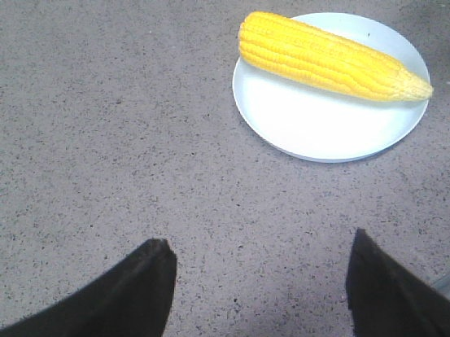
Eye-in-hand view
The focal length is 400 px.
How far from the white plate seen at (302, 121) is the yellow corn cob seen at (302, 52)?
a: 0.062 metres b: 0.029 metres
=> a
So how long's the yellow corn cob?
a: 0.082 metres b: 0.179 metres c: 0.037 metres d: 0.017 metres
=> b
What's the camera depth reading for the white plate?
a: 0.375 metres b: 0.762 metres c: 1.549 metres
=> a
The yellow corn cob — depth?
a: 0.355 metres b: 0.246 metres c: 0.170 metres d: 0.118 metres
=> a
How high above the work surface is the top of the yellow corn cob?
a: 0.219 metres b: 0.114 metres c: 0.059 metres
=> c
